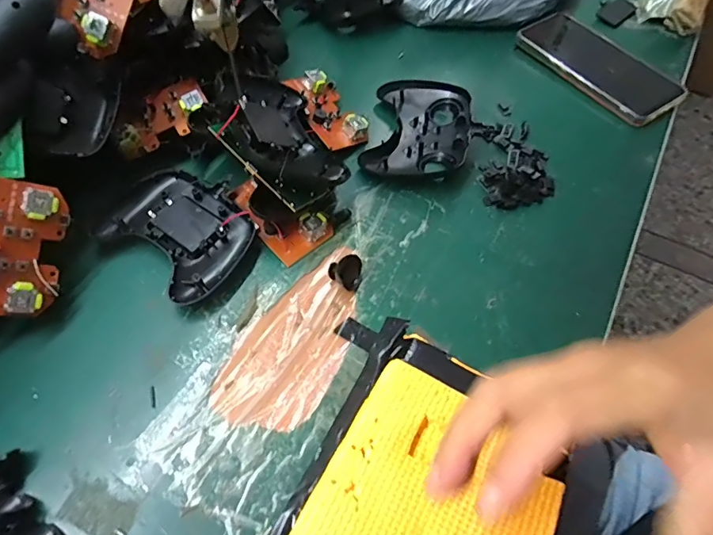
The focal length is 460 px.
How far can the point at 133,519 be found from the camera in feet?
0.867

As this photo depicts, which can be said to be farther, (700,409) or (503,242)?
(503,242)

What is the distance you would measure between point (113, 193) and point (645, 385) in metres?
0.712

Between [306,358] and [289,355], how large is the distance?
0.039ft

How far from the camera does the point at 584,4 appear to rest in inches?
22.33

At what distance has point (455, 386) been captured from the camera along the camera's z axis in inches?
11.83

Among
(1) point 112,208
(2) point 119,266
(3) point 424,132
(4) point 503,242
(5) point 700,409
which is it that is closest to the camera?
(5) point 700,409

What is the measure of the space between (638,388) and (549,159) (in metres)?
0.306

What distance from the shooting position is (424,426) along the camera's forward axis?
29.2 centimetres

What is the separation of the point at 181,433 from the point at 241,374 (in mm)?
52

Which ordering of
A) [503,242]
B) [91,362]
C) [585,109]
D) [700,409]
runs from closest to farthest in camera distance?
[700,409], [91,362], [503,242], [585,109]

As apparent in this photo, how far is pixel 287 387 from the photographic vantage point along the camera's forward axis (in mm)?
309

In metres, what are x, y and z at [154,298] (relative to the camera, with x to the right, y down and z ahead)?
(-0.153, 0.023, 0.334)

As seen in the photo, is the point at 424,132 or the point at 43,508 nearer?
the point at 43,508

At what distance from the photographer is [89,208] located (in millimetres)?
656

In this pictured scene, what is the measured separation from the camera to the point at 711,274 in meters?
1.376

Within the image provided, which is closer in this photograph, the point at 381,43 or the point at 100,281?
the point at 100,281

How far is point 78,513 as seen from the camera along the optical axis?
263mm

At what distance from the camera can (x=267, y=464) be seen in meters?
0.282

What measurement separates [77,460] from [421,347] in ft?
0.760

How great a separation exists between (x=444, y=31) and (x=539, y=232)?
0.904ft

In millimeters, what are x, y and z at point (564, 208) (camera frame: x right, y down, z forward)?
(176, -52, 408)

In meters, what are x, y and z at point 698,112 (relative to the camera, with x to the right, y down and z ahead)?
(1.183, -0.546, 1.694)
